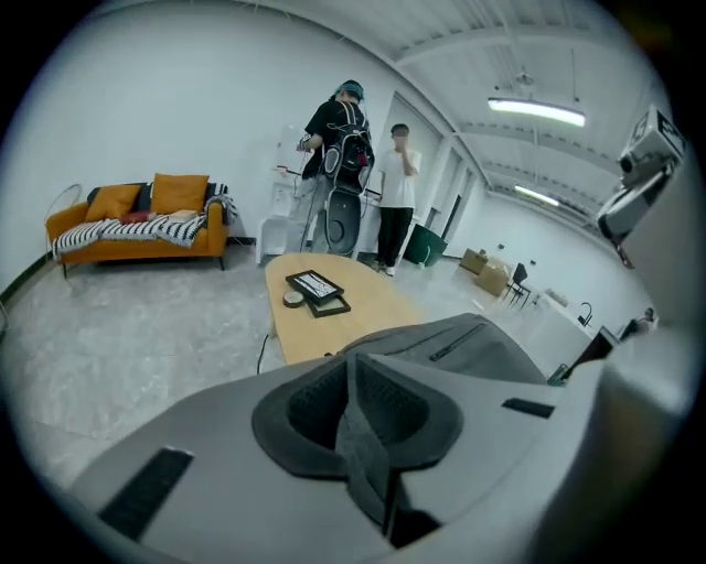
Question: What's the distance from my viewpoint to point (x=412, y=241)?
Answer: Roughly 2.65 m

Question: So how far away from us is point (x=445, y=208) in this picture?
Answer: Roughly 3.55 m

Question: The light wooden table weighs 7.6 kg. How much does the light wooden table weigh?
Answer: The light wooden table weighs 7.6 kg.

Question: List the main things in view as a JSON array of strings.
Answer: ["sofa", "cushions", "striped blanket", "wooden table", "black frames", "two standing people", "black backpack", "cardboard boxes", "chair", "ceiling lights", "grey fabric item"]

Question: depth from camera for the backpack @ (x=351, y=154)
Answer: Roughly 0.92 m

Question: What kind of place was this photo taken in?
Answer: It is a large indoor room with white walls and a shiny grey floor.

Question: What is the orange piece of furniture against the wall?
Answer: A sofa

